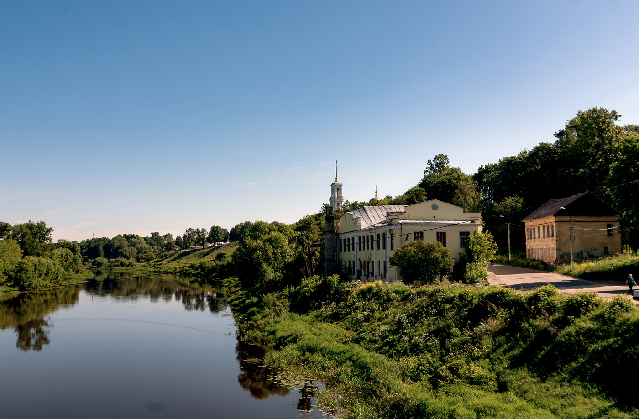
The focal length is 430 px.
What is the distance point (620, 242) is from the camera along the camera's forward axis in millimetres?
47969

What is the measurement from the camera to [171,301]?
2630 inches

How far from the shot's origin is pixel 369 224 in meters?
48.9

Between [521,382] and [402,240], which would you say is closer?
[521,382]

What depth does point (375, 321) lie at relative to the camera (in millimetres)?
28750

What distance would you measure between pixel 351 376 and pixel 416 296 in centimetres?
820

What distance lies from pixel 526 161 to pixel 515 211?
544 inches

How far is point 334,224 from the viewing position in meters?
54.5

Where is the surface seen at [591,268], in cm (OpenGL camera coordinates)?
(2333, -506, -3681)

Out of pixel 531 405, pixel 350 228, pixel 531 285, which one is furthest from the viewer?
pixel 350 228

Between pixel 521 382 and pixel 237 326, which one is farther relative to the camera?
pixel 237 326

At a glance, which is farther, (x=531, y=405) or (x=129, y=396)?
(x=129, y=396)

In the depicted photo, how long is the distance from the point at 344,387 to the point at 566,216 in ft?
125

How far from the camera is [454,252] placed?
40.1m

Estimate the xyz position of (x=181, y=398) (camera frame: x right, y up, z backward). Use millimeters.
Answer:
(-7442, -10207, -23234)

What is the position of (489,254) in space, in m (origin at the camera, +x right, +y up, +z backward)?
(15.54, -4.08, -39.38)

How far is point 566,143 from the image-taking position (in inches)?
2586

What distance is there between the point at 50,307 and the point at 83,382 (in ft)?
132

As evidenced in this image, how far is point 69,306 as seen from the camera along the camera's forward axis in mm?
60406

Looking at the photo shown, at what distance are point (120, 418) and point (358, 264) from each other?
3077 centimetres

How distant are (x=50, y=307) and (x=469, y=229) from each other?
56.1 meters

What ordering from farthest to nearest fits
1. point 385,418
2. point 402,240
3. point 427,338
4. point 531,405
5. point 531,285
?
point 402,240 > point 531,285 > point 427,338 > point 385,418 > point 531,405

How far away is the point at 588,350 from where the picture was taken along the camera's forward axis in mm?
16031
